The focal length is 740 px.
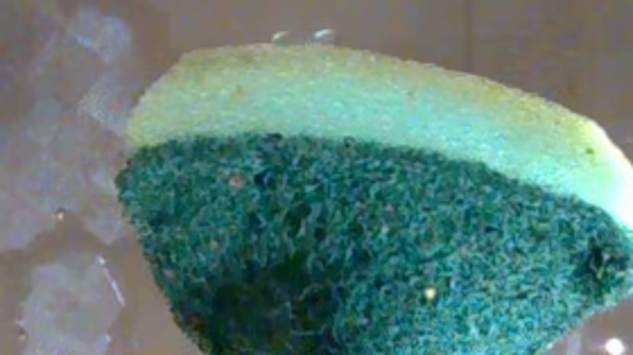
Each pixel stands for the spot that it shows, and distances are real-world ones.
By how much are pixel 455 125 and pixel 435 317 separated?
21 mm

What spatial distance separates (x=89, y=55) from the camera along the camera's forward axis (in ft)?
0.582

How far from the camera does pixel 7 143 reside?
176 millimetres

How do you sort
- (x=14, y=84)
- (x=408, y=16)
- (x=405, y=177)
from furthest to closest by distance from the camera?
(x=408, y=16), (x=14, y=84), (x=405, y=177)

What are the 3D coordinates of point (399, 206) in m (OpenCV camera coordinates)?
(0.009, 0.003, 0.076)

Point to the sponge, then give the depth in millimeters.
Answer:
[362,231], 76 millimeters

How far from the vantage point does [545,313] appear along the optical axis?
8.2 cm

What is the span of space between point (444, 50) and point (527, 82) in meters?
0.028

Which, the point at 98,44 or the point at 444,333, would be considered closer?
the point at 444,333

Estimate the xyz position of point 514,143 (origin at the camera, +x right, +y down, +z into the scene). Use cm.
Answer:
(2.1, -0.4, 7.8)

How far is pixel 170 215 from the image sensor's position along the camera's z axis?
8.2 cm

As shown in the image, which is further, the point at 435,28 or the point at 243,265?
the point at 435,28

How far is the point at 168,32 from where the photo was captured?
0.182 metres

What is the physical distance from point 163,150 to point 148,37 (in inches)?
4.25

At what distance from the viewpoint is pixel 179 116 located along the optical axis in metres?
0.080

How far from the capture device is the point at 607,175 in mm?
81

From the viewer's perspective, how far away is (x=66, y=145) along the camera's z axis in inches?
7.07

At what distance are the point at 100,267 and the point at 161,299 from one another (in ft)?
0.057
